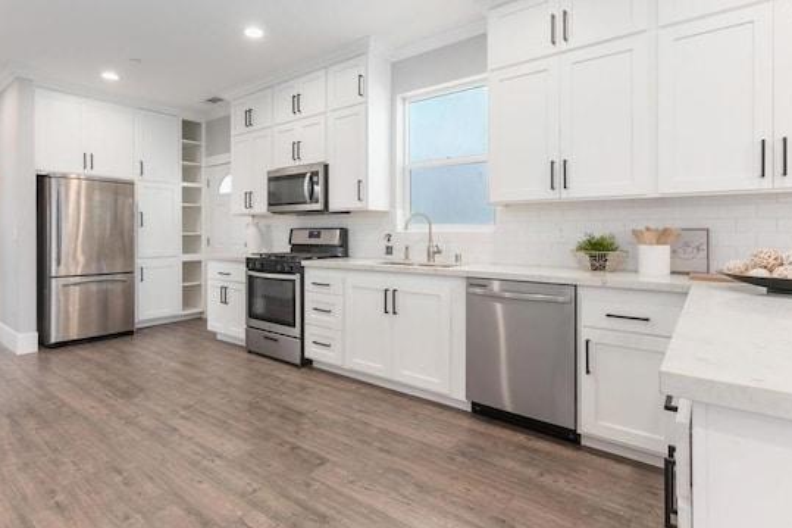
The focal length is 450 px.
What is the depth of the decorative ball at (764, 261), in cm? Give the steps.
Edges: (749, 257), (783, 262)
Actual size ≈ 12.9 cm
Size in pixels = √((783 − 749)² + (262 − 257)²) = 34 px
Depth = focal length × actual size ÷ size in pixels = 450 × 12.9 ÷ 34 = 170.7 cm
